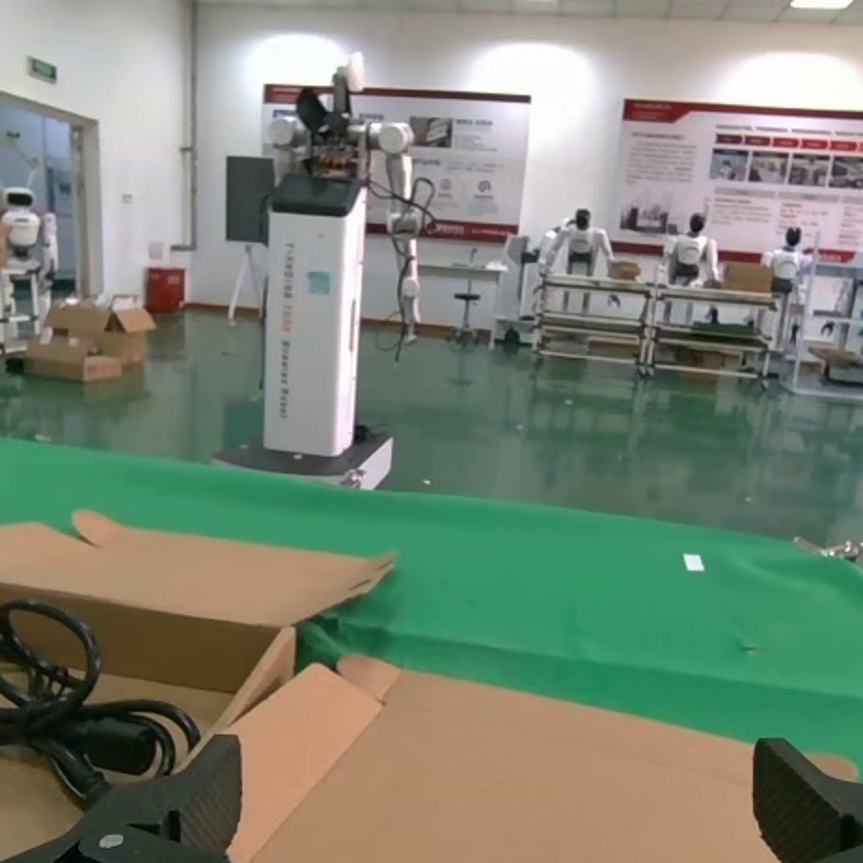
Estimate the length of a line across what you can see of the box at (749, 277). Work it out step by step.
True size ~ 37.3 cm
Endpoints: (723, 275), (770, 279)
Apparent size = sqrt((770 - 723)**2 + (279 - 275)**2) = 47 px
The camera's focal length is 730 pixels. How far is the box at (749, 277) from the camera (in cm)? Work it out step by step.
Distance = focal length * true size / apparent size = 730 * 37.3 / 47 = 579.3 cm
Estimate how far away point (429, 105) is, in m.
6.508
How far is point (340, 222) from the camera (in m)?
2.407
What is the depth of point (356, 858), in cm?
31.8
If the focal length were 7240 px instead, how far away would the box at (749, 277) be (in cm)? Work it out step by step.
Distance = focal length * true size / apparent size = 7240 * 37.3 / 47 = 5745.8 cm
